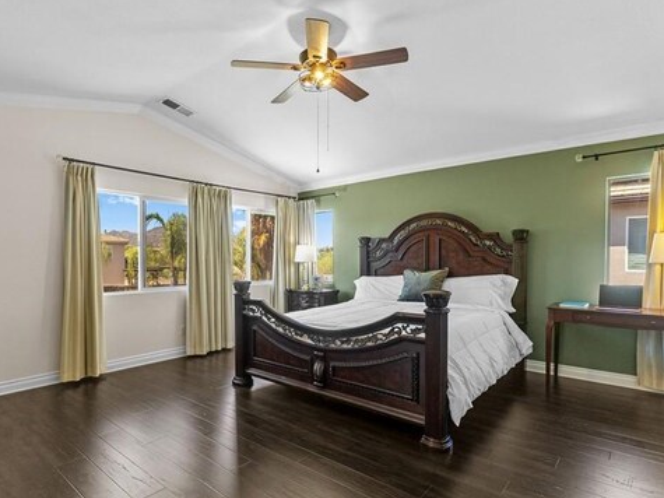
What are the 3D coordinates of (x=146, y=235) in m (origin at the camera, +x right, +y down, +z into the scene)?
(-2.30, -0.16, 4.69)

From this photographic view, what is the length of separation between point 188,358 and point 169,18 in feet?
12.0

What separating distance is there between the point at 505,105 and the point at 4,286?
5.01 m

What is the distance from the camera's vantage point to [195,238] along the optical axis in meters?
4.93

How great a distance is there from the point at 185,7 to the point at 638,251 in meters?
4.59

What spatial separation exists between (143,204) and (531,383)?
15.3 feet

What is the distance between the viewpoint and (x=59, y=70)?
323 cm

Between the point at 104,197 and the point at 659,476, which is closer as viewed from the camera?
the point at 659,476

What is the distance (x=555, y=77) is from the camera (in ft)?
11.4

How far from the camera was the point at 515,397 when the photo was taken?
3.73 metres

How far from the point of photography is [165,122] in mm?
4782

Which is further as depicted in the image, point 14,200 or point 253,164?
point 253,164

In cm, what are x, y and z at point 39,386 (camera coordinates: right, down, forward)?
(-289, 136, 360)

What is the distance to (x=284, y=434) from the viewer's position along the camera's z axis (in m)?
2.79

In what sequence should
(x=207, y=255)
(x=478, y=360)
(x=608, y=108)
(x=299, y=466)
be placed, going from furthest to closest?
(x=207, y=255) → (x=608, y=108) → (x=478, y=360) → (x=299, y=466)

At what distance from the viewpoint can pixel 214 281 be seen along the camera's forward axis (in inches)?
201

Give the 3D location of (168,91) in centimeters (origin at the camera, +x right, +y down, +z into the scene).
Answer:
(-175, -167, 410)

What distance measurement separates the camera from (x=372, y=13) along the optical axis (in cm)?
286

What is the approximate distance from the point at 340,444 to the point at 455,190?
3562 mm

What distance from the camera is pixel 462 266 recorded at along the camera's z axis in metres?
4.98

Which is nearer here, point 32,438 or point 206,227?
point 32,438

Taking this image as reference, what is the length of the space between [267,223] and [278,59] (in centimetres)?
307

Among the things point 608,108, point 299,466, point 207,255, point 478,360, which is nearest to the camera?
point 299,466
